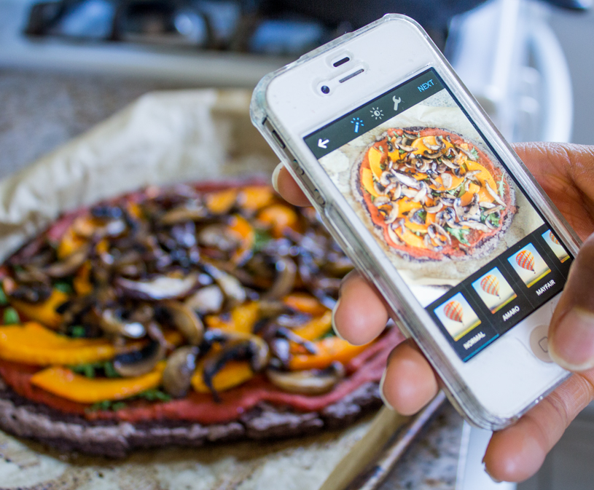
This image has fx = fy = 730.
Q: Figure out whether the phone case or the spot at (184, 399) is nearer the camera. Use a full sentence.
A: Of the phone case and the spot at (184, 399), the one nearer the lens is the phone case.
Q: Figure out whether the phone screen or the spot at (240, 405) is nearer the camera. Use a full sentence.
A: Of the phone screen and the spot at (240, 405), the one nearer the lens is the phone screen.
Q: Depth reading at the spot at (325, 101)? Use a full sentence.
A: Looking through the camera, the spot at (325, 101) is about 205 millimeters away.
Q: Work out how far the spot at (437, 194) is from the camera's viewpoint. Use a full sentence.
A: The photo places the spot at (437, 194) at a depth of 207 millimeters.
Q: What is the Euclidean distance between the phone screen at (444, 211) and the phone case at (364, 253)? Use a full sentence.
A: The distance separating the phone screen at (444, 211) and the phone case at (364, 253) is roughly 27 millimeters.
